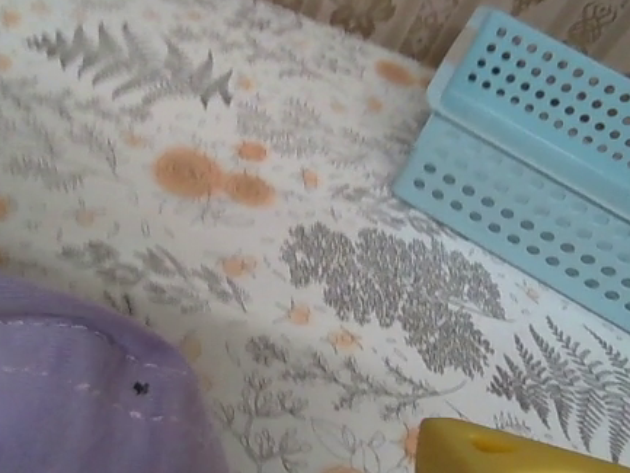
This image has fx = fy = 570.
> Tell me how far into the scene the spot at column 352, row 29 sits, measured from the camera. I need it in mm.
Approximately 593 mm.
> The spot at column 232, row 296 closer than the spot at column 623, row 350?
Yep.
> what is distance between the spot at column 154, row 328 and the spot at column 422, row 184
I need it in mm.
Approximately 215 mm.
